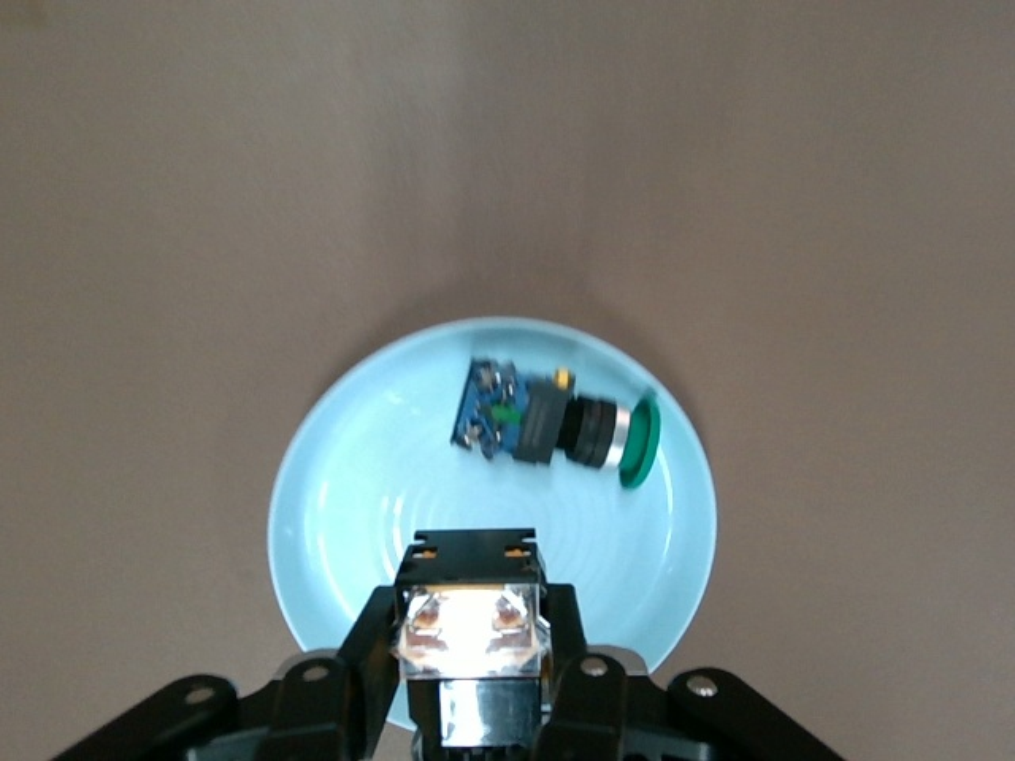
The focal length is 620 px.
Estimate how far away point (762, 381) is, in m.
0.27
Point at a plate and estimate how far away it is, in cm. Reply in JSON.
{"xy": [371, 474], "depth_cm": 25.8}
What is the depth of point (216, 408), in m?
0.25
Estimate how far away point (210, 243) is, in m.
0.24
